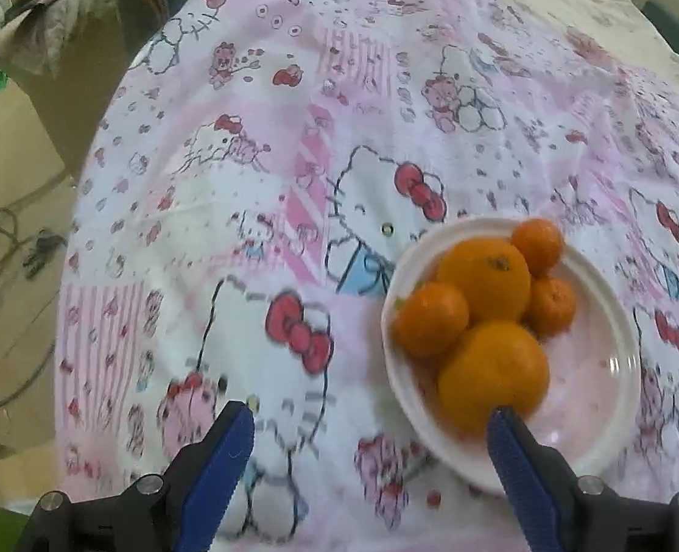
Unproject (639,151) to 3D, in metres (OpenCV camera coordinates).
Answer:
(0.379, -0.175, 0.351)

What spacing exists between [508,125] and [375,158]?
0.497 feet

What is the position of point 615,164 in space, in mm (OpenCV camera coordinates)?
(327, -145, 349)

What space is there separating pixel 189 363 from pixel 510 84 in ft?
1.499

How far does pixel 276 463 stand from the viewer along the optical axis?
16.7cm

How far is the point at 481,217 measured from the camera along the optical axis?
26.0cm

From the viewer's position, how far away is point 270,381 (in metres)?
0.185

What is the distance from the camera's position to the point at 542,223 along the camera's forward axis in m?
0.233

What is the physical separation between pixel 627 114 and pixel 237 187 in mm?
510

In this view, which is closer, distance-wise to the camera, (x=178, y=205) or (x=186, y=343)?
(x=186, y=343)

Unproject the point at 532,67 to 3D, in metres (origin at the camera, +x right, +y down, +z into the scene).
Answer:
(0.254, -0.293, 0.407)

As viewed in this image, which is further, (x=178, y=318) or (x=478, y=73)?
(x=478, y=73)

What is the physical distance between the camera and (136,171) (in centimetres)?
25.9

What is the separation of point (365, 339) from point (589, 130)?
379 millimetres

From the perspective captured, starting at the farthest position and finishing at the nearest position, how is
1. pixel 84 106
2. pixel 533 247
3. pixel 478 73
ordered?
1. pixel 84 106
2. pixel 478 73
3. pixel 533 247

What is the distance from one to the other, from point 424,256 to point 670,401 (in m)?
0.248

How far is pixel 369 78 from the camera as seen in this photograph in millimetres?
342

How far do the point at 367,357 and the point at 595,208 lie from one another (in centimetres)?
28.1

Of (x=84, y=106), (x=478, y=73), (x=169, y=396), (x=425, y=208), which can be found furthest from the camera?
(x=84, y=106)

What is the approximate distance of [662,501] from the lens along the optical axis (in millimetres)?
170

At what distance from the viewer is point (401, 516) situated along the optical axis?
0.563 ft

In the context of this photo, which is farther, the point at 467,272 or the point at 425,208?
the point at 425,208

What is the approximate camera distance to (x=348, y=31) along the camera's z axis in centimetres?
36.7
